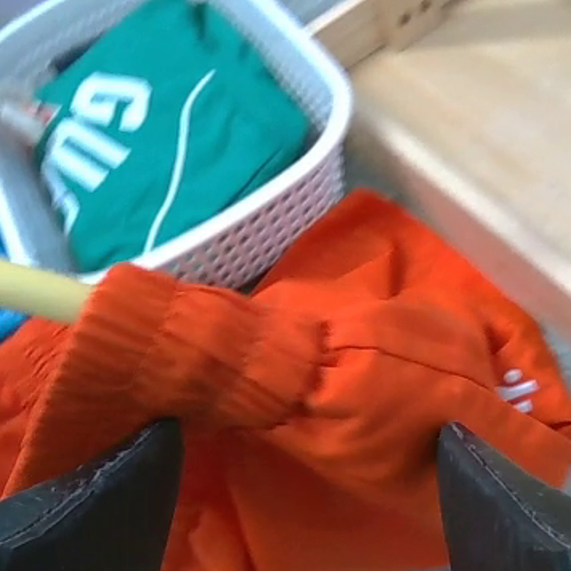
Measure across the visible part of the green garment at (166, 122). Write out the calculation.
Physical size ≈ 19.7 cm
Edges: (56, 206), (258, 53)
Apparent size = √((258 − 56)² + (206 − 53)²) = 253 px
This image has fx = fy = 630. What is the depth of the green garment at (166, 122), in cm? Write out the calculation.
Depth = focal length × physical size ÷ apparent size = 630 × 19.7 ÷ 253 = 49.1 cm
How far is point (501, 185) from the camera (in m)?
0.433
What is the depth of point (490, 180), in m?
0.436
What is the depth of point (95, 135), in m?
0.483
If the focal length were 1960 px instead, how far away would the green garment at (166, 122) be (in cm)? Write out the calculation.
Depth = focal length × physical size ÷ apparent size = 1960 × 19.7 ÷ 253 = 152.6 cm
